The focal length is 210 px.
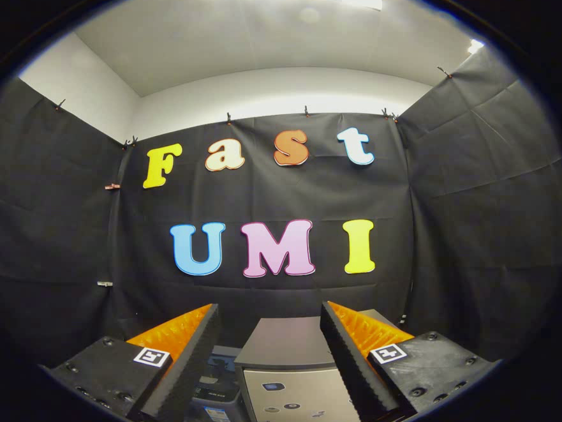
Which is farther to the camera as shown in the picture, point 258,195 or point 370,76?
point 370,76

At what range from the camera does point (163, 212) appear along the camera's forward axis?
1.069m

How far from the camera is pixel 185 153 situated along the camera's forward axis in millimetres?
1151

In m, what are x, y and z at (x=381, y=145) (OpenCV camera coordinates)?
(0.584, -0.441, 1.064)

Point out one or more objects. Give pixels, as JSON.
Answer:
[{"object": "washing machine", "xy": [297, 389]}]

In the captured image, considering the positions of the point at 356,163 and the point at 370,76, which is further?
the point at 370,76

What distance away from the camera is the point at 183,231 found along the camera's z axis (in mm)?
1043

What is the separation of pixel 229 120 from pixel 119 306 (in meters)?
1.546

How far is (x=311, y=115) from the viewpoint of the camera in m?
1.157

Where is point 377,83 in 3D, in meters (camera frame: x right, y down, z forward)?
(0.967, -1.444, 1.512)

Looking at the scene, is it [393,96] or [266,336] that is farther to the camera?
[393,96]

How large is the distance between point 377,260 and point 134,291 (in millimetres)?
1407

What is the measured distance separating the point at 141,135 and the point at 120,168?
0.607 metres

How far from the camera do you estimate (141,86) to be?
1.480 m

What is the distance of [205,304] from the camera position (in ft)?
3.090

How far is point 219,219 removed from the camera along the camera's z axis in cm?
105.4

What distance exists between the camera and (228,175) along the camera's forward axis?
3.628 feet

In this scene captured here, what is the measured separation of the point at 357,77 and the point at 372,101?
0.432 metres
